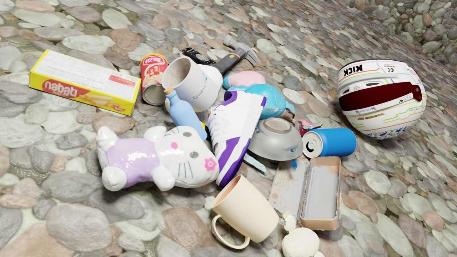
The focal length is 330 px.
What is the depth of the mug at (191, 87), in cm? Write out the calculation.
Edges: (169, 64), (216, 99)
Actual span ≈ 12.9 cm
Span in the image = sqrt((216 - 169)^2 + (99 - 64)^2) = 59 px
Depth = focal length * actual span / span in the image = 330 * 12.9 / 59 = 72.2 cm
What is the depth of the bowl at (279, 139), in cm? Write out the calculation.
Edges: (248, 146), (303, 146)
Actual span ≈ 13.2 cm
Span in the image = 303 - 248 = 55 px
Depth = focal length * actual span / span in the image = 330 * 13.2 / 55 = 79.2 cm
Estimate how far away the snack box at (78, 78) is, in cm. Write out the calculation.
Edges: (32, 66), (136, 98)
Actual span ≈ 22.7 cm
Span in the image = sqrt((136 - 32)^2 + (98 - 66)^2) = 109 px
Depth = focal length * actual span / span in the image = 330 * 22.7 / 109 = 68.7 cm
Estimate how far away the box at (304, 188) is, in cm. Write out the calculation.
Edges: (302, 155), (302, 226)
Actual span ≈ 16.0 cm
Span in the image = 226 - 155 = 71 px
Depth = focal length * actual span / span in the image = 330 * 16.0 / 71 = 74.4 cm
